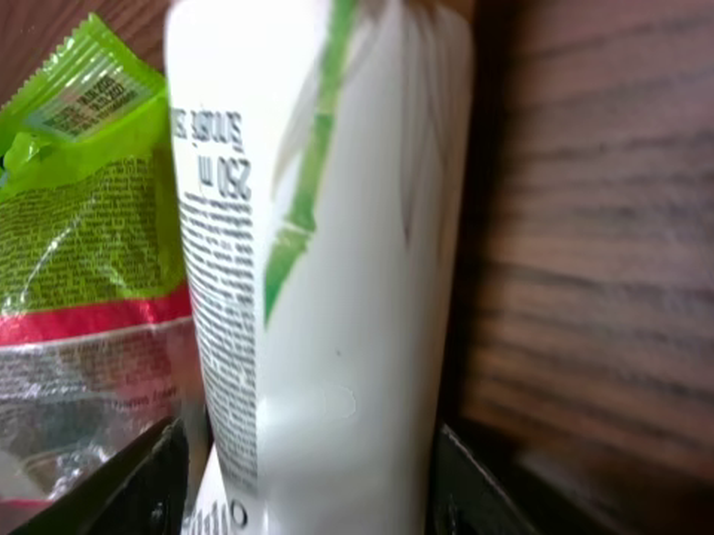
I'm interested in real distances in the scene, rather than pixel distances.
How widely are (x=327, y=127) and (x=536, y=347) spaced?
0.05 metres

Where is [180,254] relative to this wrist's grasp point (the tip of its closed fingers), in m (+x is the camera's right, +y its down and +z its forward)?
(-0.042, -0.038, 0.043)

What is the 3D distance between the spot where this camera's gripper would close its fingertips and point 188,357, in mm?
63

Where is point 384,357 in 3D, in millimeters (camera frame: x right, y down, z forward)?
(4, 14, 77)

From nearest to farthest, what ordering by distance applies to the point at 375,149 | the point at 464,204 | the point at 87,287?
the point at 375,149 < the point at 464,204 < the point at 87,287

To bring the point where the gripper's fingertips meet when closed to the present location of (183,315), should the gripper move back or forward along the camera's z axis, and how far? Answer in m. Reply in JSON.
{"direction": "forward", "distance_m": 0.045}

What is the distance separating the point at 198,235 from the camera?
0.08 meters

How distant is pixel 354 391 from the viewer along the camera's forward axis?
77 mm

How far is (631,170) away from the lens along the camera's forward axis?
7.6 centimetres

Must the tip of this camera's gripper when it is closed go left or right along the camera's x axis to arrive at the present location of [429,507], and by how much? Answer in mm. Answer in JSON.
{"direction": "right", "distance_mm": 23}

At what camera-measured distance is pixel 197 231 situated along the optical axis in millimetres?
77

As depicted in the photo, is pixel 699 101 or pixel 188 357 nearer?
pixel 699 101

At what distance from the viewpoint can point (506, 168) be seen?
8.7 cm

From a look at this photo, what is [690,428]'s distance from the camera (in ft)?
0.24

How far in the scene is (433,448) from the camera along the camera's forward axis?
0.304 feet

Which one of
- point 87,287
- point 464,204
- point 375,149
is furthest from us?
point 87,287

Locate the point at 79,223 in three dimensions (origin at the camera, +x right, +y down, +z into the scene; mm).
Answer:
(-75, -12, 123)

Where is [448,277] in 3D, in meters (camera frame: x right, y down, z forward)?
(0.015, 0.002, 0.083)

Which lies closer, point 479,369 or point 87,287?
point 479,369

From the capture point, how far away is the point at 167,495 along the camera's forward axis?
8.2 cm

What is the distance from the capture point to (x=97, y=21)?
109 millimetres

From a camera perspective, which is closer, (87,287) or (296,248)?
(296,248)

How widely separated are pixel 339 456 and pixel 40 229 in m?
0.10

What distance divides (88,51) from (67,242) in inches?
1.95

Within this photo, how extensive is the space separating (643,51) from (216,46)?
2.41 inches

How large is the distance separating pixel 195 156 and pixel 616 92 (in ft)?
0.21

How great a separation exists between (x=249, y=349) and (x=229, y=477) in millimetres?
31
